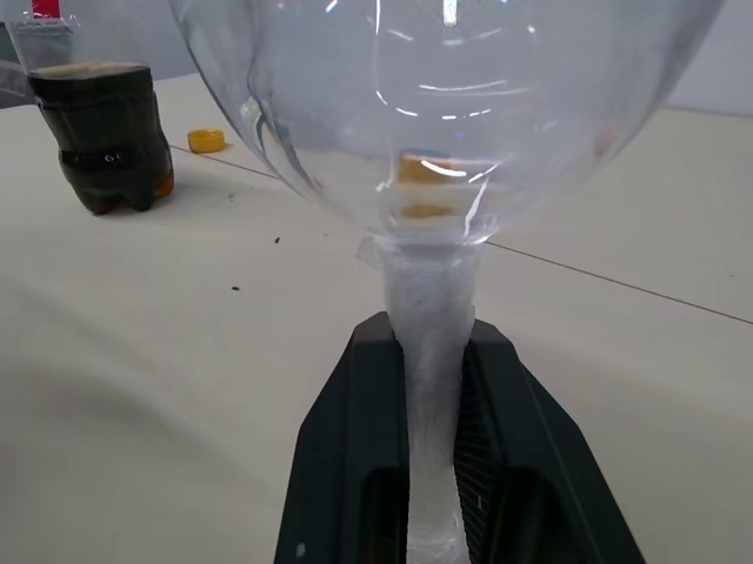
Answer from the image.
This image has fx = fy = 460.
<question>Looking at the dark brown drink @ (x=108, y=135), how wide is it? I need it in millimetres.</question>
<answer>61 millimetres</answer>
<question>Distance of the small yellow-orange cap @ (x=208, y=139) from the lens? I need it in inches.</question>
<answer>15.2 inches</answer>
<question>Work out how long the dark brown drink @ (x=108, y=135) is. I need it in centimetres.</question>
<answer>8.8 centimetres</answer>
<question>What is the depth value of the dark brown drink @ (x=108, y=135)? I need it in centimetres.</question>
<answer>27.1 centimetres</answer>
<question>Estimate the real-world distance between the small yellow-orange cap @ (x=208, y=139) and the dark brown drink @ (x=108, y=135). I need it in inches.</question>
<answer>4.8 inches</answer>
